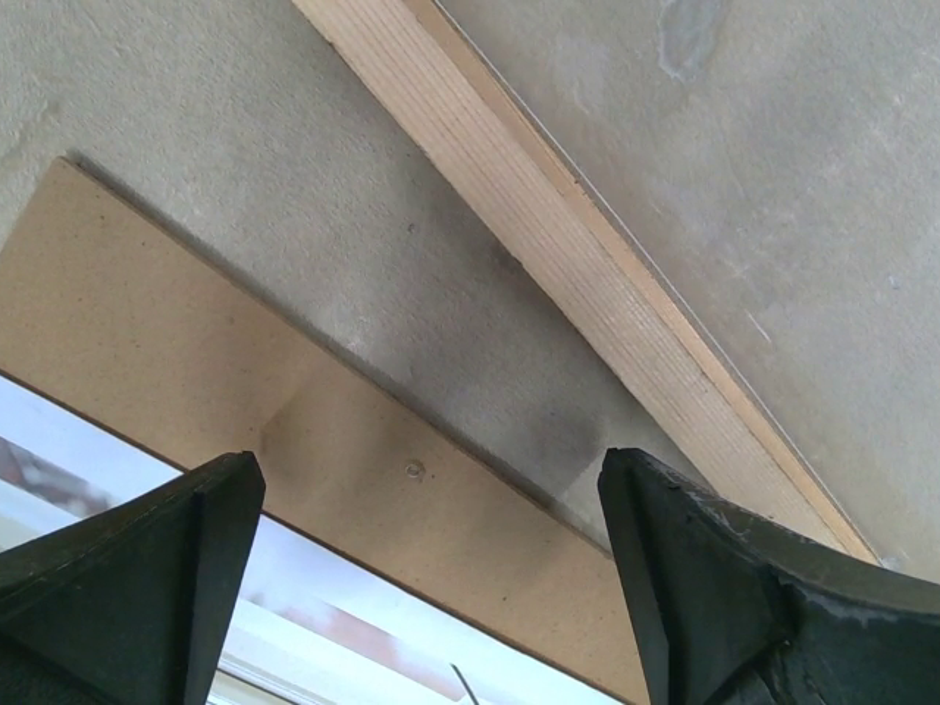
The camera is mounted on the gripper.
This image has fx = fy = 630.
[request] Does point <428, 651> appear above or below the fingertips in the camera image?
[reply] below
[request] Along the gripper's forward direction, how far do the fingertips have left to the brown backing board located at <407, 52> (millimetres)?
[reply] 41
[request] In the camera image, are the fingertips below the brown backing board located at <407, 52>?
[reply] yes
